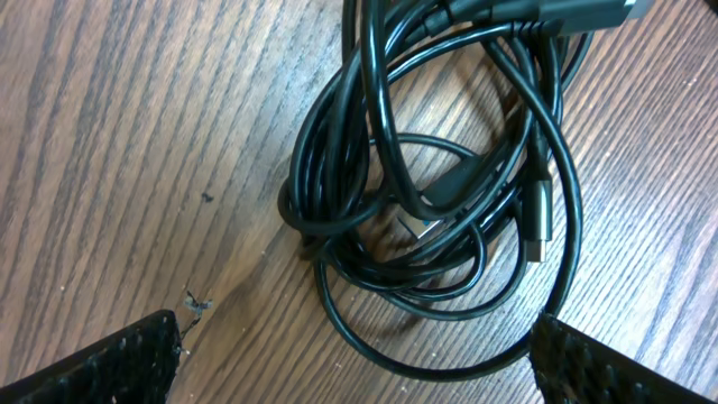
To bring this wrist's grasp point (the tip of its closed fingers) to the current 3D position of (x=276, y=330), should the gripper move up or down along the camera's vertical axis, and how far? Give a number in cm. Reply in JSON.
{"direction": "down", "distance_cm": 2.1}

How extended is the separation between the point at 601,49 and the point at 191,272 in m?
0.192

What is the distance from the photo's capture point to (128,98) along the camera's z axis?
145 millimetres

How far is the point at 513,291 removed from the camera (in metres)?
0.141

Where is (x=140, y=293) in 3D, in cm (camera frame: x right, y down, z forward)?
(-9.3, 3.8, 15.3)

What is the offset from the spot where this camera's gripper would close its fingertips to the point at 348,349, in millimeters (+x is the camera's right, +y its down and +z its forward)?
(-4, 30, 62)

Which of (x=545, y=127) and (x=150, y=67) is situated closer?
(x=545, y=127)

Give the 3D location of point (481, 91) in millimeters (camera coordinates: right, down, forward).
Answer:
(49, -45, 147)

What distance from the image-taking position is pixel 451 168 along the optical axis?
138 mm

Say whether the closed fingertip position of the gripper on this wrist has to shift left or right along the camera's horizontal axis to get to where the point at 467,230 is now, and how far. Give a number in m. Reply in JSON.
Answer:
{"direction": "right", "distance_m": 0.041}

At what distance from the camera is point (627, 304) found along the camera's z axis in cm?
15.8

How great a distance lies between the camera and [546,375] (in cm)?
8.8

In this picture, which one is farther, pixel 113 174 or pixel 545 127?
pixel 113 174

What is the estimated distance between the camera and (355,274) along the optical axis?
0.125m

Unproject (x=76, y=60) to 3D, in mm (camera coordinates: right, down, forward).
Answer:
(-112, -56, 143)

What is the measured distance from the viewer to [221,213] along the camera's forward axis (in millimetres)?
150

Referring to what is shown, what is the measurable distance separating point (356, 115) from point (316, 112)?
14 millimetres

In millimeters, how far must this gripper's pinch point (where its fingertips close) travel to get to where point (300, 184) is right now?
45

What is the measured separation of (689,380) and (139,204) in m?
0.251

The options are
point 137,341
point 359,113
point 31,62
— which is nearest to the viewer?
point 137,341

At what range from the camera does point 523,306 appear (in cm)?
15.7

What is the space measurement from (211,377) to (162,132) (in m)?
0.106

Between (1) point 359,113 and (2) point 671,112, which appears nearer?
(1) point 359,113

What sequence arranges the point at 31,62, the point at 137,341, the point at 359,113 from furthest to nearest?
the point at 31,62
the point at 359,113
the point at 137,341

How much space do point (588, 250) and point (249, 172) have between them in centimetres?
14.6

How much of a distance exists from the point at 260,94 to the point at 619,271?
16.8 centimetres

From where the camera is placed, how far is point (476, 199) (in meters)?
0.135
